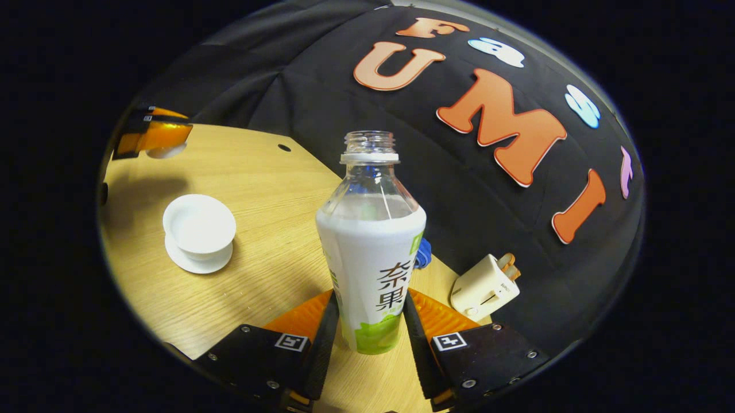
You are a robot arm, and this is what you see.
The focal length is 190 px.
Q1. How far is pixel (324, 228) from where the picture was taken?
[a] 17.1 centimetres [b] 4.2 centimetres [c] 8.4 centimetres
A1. [c]

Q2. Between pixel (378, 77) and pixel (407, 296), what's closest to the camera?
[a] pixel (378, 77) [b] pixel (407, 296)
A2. [b]

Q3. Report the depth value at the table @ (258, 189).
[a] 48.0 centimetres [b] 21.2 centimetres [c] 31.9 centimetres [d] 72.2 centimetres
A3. [c]

